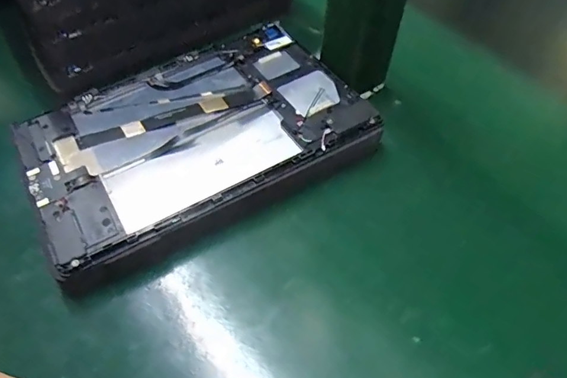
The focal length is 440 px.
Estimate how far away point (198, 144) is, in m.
0.321
